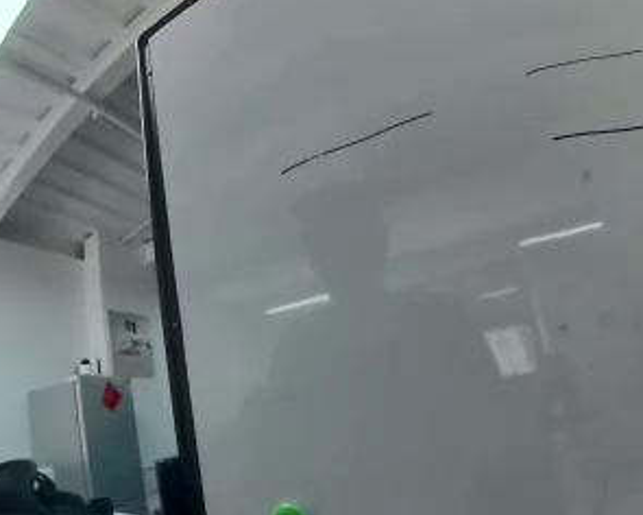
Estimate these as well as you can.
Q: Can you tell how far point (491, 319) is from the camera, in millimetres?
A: 207 mm
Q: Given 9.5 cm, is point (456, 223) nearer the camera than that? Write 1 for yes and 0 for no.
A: 0
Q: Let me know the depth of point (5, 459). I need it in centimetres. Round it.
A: 129 cm
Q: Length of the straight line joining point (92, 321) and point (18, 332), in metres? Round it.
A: 0.73 m
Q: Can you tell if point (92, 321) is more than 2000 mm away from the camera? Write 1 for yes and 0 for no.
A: 1
